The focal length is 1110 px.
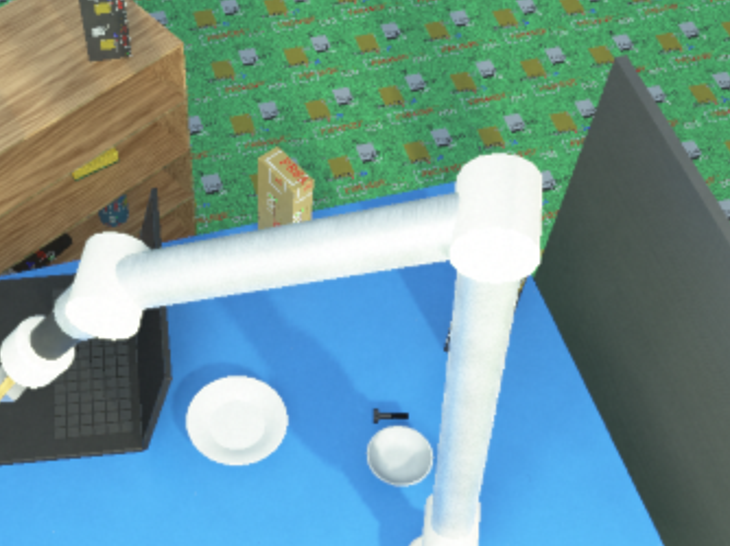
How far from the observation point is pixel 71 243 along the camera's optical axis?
246.0 centimetres

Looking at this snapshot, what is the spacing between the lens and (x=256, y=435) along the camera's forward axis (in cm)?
159.5

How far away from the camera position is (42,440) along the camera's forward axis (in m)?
1.55

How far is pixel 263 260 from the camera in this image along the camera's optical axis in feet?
3.08

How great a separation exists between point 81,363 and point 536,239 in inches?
38.03

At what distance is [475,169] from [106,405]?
893mm

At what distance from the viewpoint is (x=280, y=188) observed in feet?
5.45

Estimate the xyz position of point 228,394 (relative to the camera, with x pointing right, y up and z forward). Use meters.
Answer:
(-0.202, -0.179, 1.626)

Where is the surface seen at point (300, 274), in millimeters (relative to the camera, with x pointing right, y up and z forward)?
(-54, -1, 936)

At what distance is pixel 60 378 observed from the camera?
161.2cm

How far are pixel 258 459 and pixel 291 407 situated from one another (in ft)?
0.36

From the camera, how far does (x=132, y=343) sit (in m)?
1.66

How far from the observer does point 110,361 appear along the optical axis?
64.44 inches

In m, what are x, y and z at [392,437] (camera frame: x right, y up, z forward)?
(0.040, -0.240, 1.604)

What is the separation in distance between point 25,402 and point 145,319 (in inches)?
8.54

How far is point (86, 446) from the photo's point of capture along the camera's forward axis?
1552 mm
